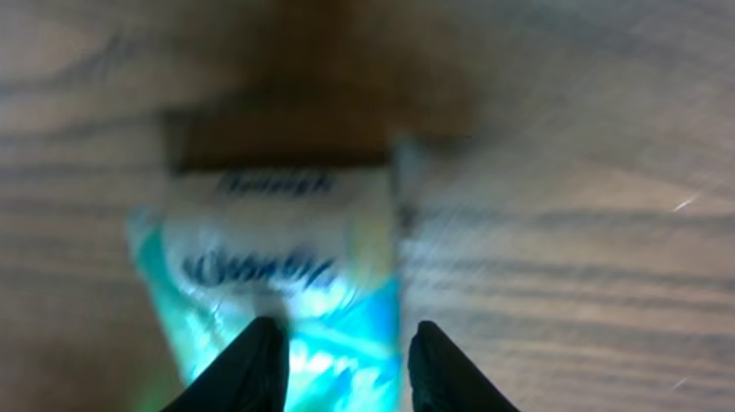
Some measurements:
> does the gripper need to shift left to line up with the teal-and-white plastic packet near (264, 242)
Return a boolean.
True
